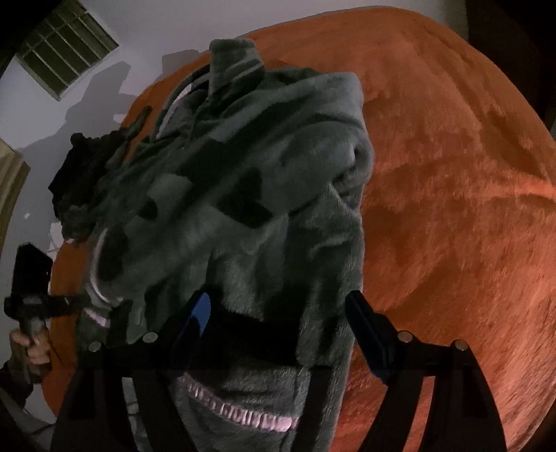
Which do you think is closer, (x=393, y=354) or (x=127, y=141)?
(x=393, y=354)

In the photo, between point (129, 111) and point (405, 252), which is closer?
point (405, 252)

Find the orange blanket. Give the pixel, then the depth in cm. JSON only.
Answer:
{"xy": [452, 209], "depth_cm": 16.1}

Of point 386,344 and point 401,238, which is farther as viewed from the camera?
point 401,238

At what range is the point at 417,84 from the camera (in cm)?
22.3

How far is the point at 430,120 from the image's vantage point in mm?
199

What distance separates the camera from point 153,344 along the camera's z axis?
0.069 m

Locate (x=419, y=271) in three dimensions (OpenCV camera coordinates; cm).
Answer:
(12.9, 3.3, 16.1)

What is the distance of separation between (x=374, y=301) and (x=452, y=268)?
8.3 centimetres

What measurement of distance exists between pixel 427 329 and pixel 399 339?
0.112 m

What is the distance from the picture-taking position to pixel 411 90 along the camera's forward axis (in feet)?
0.736

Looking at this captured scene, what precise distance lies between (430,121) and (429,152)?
0.198 feet

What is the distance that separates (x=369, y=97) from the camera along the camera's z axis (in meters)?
0.245

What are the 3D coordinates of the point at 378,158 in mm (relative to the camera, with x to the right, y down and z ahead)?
(113, -86, 209)

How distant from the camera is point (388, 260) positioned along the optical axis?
176mm

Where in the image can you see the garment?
(264, 195)

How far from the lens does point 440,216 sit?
16.6cm

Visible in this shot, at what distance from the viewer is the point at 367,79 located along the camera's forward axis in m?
0.259

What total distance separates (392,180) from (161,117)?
468 mm
